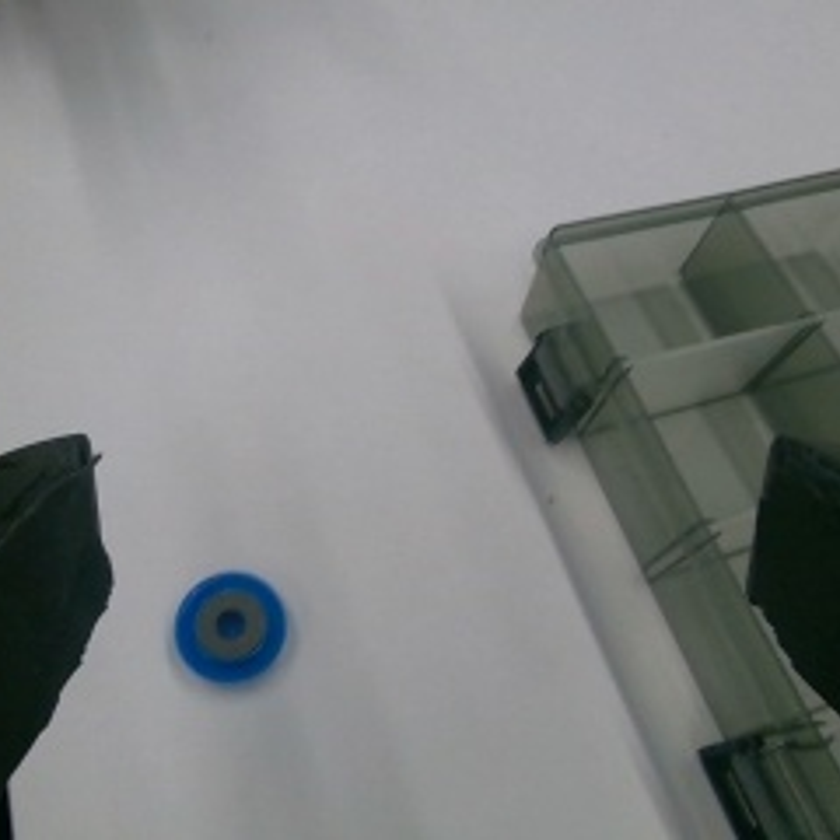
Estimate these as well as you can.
Operator: Confirm or deny: the small round blue wheel is wider than 1.7 cm.
Robot: Yes.
Operator: how far away is the small round blue wheel from the camera in this shot
Robot: 20.1 cm.
